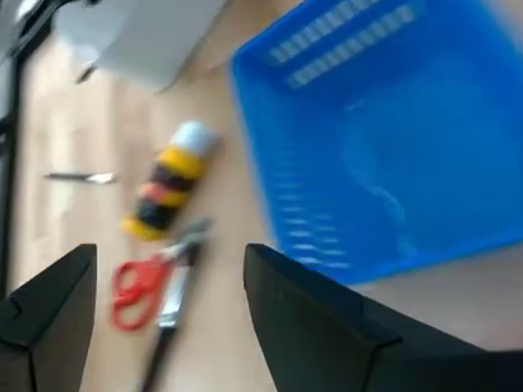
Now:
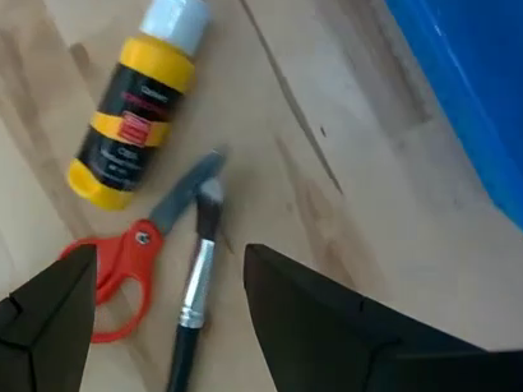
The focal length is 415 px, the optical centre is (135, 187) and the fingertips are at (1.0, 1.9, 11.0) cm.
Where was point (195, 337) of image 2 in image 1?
[171, 335]
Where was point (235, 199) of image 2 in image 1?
[209, 250]
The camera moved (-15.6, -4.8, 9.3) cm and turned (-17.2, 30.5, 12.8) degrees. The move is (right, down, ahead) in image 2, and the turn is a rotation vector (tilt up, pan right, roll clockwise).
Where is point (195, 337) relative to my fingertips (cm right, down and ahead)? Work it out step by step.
Match in image 1: (171, 335)
Lens distortion: small
With the camera's turn undone = (171, 335) rotated by (17.2, -30.5, -12.8) degrees = (-38, 223)
Parallax in x = -38 - 195 = -233 px
Pixels from centre = -38 - 135 = -173 px
Depth = (focal length · move right - pixels from centre · move ahead) / parallax = (415 · (-15.6) - (-173) · 9.3) / (-233) = (-6474 - (-1608.9)) / (-233) = -4865.1 / (-233) = 20.9 cm
Right of the camera = (x - centre x) · depth / focal length = (195 - 135) · 20.9 / 415 = 3.0 cm
Down from the camera = (y - centre y) · depth / focal length = (337 - 187) · 20.9 / 415 = 7.6 cm
From the fingertips = (right, down, depth) - fingertips = (3.0, 7.6, 20.9) - (1.0, 1.9, 11.0) = (2.0, 5.7, 9.9) cm
Between the fingers? no
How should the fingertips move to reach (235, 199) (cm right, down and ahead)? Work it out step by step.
Match in image 1: (209, 250)
Lens distortion: small
With the camera's turn undone = (209, 250) rotated by (17.2, -30.5, -12.8) degrees = (-21, 130)
Parallax in x = -21 - 235 = -256 px
Pixels from centre = -21 - 135 = -156 px
Depth = (focal length · move right - pixels from centre · move ahead) / parallax = (415 · (-15.6) - (-156) · 9.3) / (-256) = (-6474 - (-1450.8)) / (-256) = -5023.2 / (-256) = 19.6 cm
Right of the camera = (x - centre x) · depth / focal length = (235 - 135) · 19.6 / 415 = 4.7 cm
Down from the camera = (y - centre y) · depth / focal length = (199 - 187) · 19.6 / 415 = 0.6 cm
From the fingertips = (right, down, depth) - fingertips = (4.7, 0.6, 19.6) - (1.0, 1.9, 11.0) = (3.7, -1.3, 8.6) cm
Between the fingers? no
